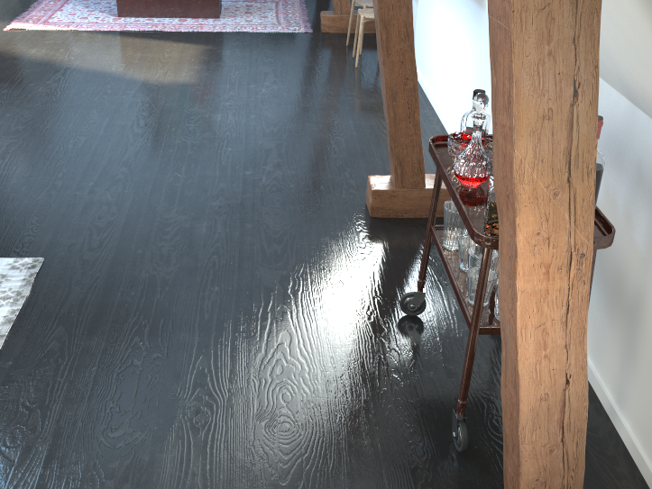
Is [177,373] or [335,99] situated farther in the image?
[335,99]

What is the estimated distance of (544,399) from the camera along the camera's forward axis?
5.58ft

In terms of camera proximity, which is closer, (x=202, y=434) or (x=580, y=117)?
(x=580, y=117)

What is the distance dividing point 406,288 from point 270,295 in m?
0.56

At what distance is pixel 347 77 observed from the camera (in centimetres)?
580

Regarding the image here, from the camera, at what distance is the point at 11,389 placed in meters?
2.63

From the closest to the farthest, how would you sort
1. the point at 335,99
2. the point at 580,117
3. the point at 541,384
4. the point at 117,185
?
the point at 580,117, the point at 541,384, the point at 117,185, the point at 335,99

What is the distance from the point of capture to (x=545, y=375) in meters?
1.67

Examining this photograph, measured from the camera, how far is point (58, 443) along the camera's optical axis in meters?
2.42

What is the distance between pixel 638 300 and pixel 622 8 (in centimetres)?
101

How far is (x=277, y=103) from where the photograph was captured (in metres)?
5.26

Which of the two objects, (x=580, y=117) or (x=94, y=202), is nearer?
(x=580, y=117)

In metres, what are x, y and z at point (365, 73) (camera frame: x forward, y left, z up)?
(5.91, -0.29, 1.27)

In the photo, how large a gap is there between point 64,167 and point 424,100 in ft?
7.95

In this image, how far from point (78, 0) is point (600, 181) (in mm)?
6804

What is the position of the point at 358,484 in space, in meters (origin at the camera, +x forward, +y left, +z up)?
(2.31, -0.09, -0.69)

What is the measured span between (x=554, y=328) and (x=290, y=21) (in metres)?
6.14

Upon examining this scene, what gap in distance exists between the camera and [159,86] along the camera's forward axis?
5492mm

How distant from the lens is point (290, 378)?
2.73 meters

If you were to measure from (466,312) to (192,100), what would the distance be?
3.37 meters

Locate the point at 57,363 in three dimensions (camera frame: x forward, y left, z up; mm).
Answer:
(2764, 929, -411)

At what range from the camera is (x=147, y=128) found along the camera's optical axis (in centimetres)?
479

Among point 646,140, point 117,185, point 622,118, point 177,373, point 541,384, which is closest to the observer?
point 541,384
